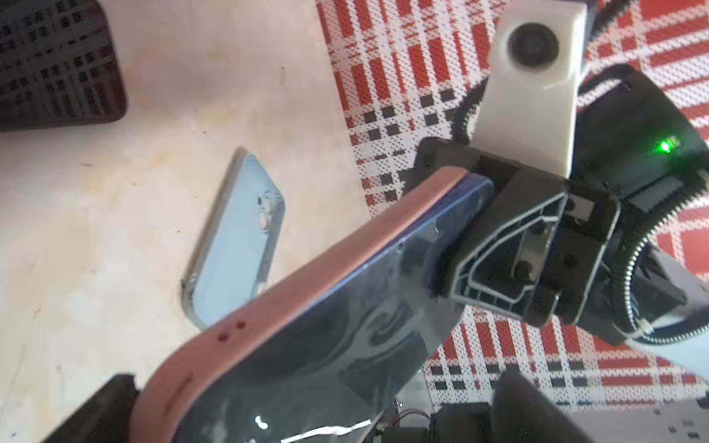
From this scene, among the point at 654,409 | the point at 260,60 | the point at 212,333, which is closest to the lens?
the point at 212,333

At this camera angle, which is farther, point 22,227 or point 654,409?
point 654,409

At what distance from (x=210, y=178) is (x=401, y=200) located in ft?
0.752

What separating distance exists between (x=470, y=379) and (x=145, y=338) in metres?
0.724

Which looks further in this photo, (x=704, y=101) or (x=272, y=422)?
(x=704, y=101)

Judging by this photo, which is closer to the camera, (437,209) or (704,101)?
(437,209)

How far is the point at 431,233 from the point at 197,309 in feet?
0.682

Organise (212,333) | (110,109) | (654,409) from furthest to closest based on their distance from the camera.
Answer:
(654,409) > (110,109) > (212,333)

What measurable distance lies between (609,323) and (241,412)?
28.4 centimetres

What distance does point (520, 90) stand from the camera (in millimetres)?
199

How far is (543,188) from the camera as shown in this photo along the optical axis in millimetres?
185

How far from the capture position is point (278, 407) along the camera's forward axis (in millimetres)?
97

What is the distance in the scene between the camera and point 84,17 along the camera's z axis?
8.45 inches

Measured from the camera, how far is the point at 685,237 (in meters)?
0.678

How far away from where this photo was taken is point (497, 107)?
0.209m

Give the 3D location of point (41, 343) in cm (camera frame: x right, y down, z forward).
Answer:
(-14.5, 5.3, 19.1)

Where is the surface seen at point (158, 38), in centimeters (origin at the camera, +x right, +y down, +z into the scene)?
(-14.5, -12.7, 28.4)

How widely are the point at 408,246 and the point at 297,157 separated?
369 millimetres

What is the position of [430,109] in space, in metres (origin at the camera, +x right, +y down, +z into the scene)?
(0.126, -0.179, 0.701)

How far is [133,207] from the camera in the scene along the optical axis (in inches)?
9.80

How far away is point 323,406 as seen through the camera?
113 millimetres

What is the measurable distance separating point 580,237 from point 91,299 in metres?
0.246

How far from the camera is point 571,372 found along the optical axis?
0.800 m
